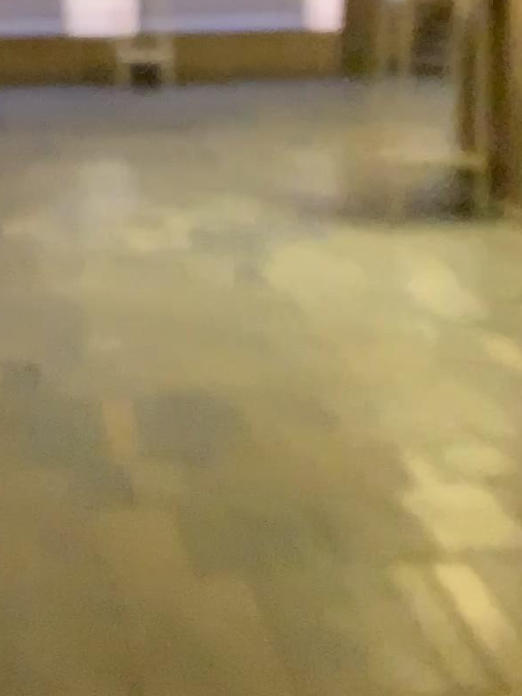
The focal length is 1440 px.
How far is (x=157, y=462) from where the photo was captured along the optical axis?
3.93m

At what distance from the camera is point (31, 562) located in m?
3.32

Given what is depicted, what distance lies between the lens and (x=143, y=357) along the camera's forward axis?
4.85 metres

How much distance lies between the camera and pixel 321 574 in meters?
3.25

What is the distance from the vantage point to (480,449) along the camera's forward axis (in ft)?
13.2

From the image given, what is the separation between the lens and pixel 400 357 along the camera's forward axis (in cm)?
486
